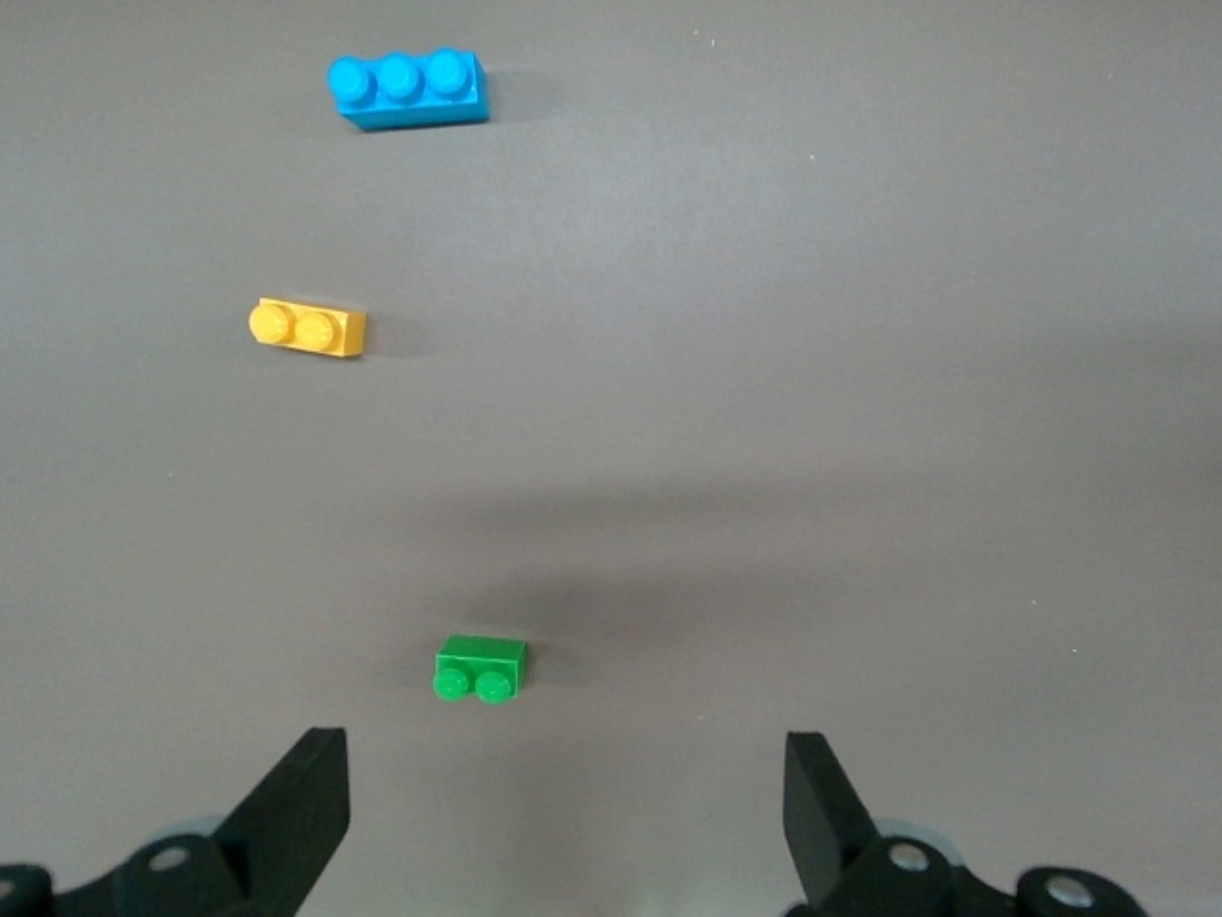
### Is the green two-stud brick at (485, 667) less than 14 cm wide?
Yes.

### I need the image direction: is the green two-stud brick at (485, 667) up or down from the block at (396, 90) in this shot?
Down.

